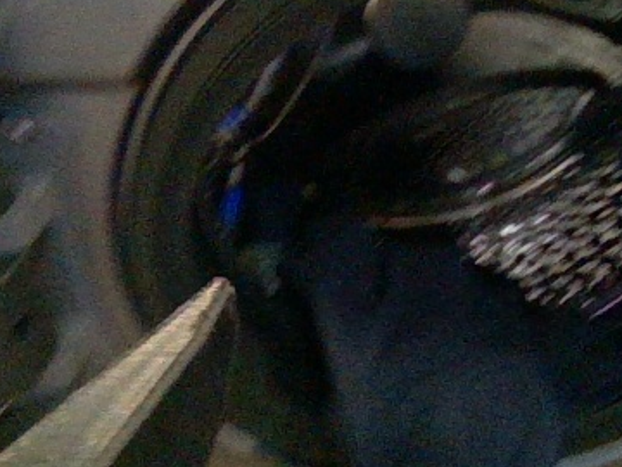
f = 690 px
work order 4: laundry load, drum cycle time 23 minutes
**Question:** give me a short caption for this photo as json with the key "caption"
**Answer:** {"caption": "dark fabrics by a round opening in a blurry, low-light close-up"}

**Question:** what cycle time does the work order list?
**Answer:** 23 minutes

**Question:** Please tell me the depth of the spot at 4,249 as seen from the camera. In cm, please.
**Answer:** 31.6

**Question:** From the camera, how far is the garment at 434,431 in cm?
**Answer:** 44.5

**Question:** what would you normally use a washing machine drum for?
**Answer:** it holds and tumbles clothes so they get washed.

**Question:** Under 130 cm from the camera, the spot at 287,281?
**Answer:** Yes.

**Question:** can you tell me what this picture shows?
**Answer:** a dim, blurry close-up of dark fabric and a speckled black-and-white item in or near a round, dark opening, with a pale pointed piece reaching in from the lower left.

